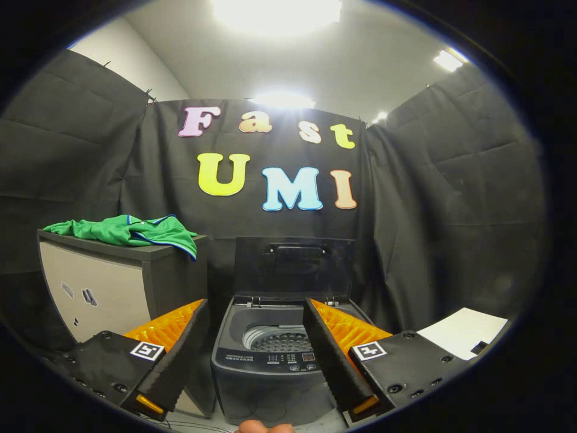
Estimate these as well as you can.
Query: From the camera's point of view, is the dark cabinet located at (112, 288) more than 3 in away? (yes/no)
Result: Yes.
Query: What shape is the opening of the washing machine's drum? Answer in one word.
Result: Round
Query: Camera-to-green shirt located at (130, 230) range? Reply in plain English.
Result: Somewhere near 8.9 in.
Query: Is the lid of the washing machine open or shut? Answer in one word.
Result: Open
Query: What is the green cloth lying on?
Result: On top of the cabinet
